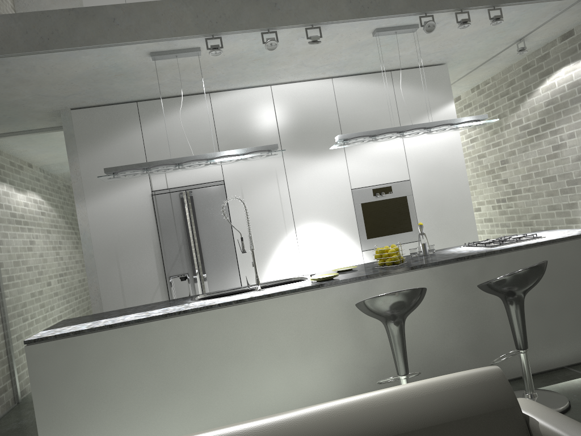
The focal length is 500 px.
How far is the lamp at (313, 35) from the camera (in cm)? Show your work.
Opposite edges: (313, 26), (313, 44)
Actual size ~ 15.0 cm
Size in the image = 44 - 26 = 18 px
Distance from the camera = focal length * actual size / size in the image = 500 * 15.0 / 18 = 416.7 cm
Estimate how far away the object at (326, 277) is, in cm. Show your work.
Opposite edges: (310, 278), (338, 275)
Actual size ~ 21.0 cm
Size in the image = sqrt((338 - 310)**2 + (278 - 275)**2) = 28 px
Distance from the camera = focal length * actual size / size in the image = 500 * 21.0 / 28 = 375.0 cm
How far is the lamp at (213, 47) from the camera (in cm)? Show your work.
Opposite edges: (214, 36), (214, 56)
Actual size ~ 15.7 cm
Size in the image = 56 - 36 = 20 px
Distance from the camera = focal length * actual size / size in the image = 500 * 15.7 / 20 = 392.5 cm
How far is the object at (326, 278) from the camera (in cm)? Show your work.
Opposite edges: (310, 278), (338, 274)
Actual size ~ 21.2 cm
Size in the image = sqrt((338 - 310)**2 + (278 - 274)**2) = 28 px
Distance from the camera = focal length * actual size / size in the image = 500 * 21.2 / 28 = 378.6 cm
